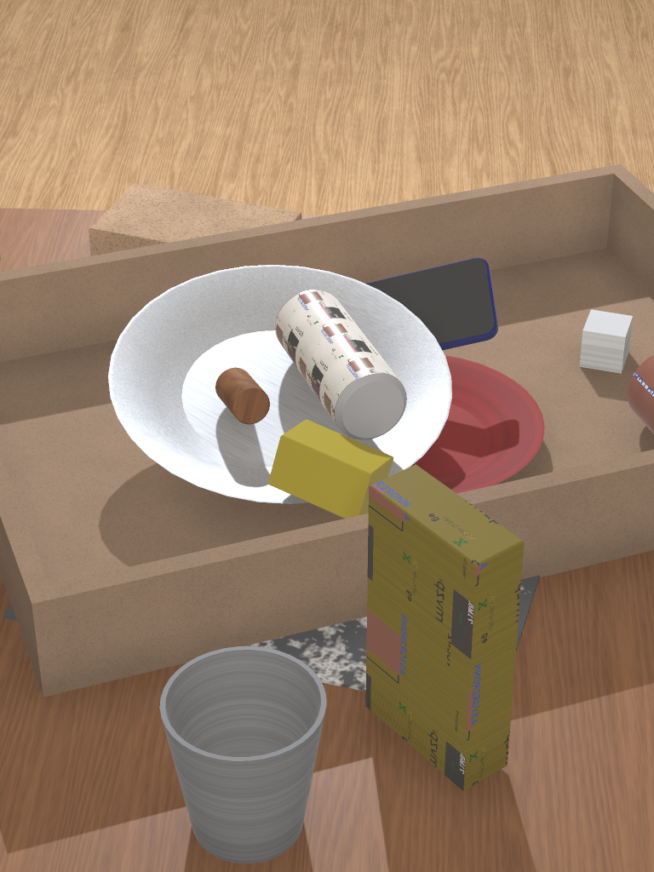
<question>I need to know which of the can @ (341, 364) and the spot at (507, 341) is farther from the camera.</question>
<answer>spot at (507, 341)</answer>
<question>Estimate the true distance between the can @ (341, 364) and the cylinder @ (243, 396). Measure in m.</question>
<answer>0.07</answer>
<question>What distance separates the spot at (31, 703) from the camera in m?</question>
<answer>1.12</answer>
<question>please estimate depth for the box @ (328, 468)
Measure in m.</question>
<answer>1.20</answer>
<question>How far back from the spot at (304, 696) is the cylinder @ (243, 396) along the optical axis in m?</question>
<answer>0.26</answer>
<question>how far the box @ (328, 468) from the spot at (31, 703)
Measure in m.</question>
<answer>0.24</answer>
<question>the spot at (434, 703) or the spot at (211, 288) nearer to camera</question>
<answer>spot at (434, 703)</answer>
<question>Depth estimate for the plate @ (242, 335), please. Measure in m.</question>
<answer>1.37</answer>
